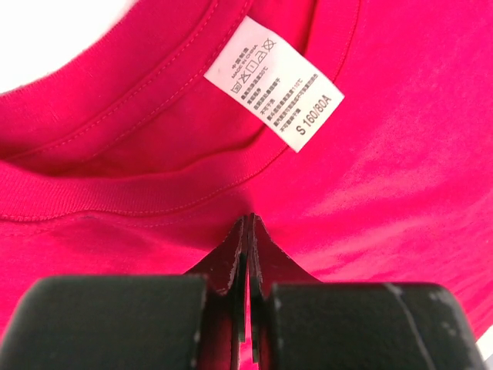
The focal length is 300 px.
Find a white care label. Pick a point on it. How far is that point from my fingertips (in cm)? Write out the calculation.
Where the fingertips would meet: pixel (247, 223), depth ≈ 14.9 cm
White care label: pixel (257, 68), depth ≈ 11.5 cm
Forward = object depth − fingertip depth = 11.5 − 14.9 = -3.4 cm
Right of the fingertips ≈ 0.4 cm
Down from the fingertips ≈ -6.3 cm
Total distance = √(forward² + right² + down²) = √((-3.4)² + 0.4² + (-6.3)²) = 7.2 cm
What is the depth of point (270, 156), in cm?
13.7
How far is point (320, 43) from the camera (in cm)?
12.2
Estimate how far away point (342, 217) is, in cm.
18.1
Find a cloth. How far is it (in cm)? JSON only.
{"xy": [132, 165], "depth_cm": 11.6}
